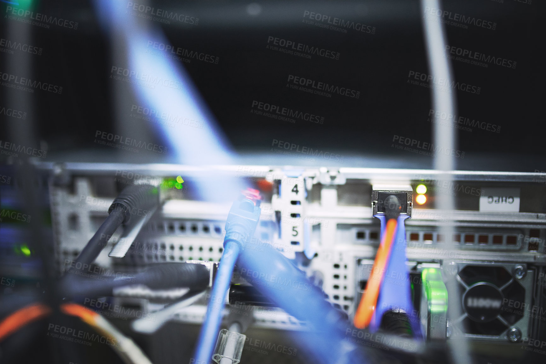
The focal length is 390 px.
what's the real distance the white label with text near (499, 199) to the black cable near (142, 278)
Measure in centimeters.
around 17.6 centimeters
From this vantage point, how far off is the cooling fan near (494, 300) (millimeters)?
around 201 millimeters
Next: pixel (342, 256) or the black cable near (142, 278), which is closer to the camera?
the black cable near (142, 278)
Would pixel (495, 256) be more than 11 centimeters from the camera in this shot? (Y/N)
Y
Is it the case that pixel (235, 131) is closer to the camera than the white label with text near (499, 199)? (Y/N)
N
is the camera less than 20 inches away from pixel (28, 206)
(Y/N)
Y
